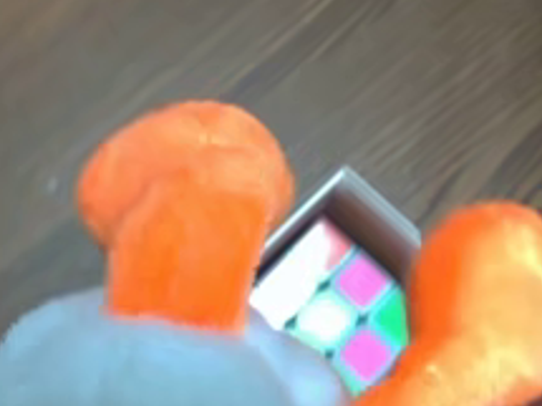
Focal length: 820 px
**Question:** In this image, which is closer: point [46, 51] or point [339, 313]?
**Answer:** point [339, 313]

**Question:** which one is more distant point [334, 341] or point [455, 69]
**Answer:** point [455, 69]

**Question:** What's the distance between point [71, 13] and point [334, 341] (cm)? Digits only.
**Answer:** 20.5

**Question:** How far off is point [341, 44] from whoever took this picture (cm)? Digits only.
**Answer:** 39.6

